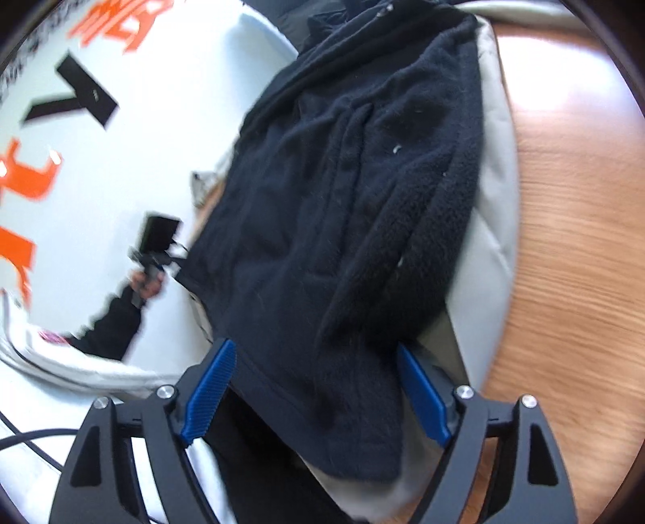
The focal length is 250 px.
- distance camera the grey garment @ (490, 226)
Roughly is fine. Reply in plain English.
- 3 in, roughly.
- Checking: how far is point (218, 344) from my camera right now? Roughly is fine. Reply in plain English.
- Depth: 4 in.
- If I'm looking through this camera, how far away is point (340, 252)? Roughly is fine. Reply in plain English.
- 6 in or so.
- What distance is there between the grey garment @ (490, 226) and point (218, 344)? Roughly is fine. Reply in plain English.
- 5 in or so.
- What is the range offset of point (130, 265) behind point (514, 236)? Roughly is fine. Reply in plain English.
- It's 25 in deeper.
